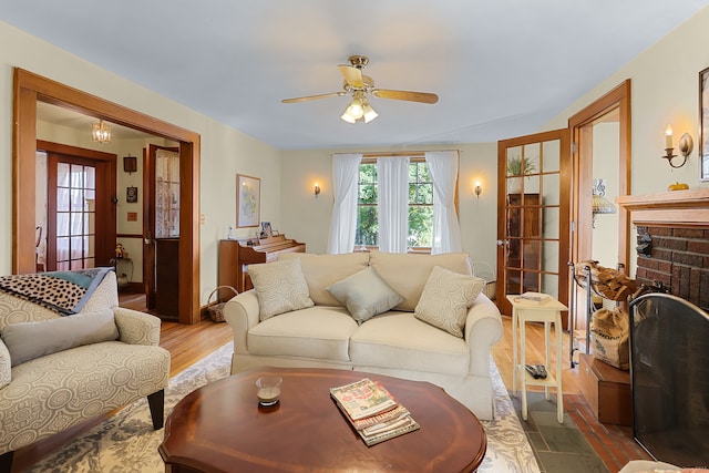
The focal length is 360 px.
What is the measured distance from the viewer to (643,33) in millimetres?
2346

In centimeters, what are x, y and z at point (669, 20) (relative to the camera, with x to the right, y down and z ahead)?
(190, -130, 219)

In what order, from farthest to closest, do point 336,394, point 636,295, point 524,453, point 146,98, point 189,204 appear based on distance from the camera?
1. point 189,204
2. point 146,98
3. point 636,295
4. point 524,453
5. point 336,394

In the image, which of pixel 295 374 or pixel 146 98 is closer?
pixel 295 374

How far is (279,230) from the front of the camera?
6.28 metres

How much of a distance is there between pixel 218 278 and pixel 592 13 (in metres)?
4.36

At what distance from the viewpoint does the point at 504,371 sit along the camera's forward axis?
112 inches

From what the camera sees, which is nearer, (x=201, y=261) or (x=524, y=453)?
(x=524, y=453)

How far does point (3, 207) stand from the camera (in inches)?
91.7

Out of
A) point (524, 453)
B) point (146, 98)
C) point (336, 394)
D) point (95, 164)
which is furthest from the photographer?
point (95, 164)

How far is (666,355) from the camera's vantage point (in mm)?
1734

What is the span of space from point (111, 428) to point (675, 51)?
13.4 ft

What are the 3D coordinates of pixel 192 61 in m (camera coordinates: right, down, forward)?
(-1.23, -1.33, 2.77)

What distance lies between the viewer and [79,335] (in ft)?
6.75

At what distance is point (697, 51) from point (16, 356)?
4096mm

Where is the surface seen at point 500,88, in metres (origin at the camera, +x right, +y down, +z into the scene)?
(1.31, -1.34, 3.28)

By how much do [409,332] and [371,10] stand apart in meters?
1.94

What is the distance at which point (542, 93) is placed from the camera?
343 centimetres

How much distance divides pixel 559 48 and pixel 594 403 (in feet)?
7.68

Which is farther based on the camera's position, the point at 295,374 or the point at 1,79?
the point at 1,79

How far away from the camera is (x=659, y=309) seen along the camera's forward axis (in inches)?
71.1

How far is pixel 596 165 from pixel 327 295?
12.3ft

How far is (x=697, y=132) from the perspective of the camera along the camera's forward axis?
84.0 inches
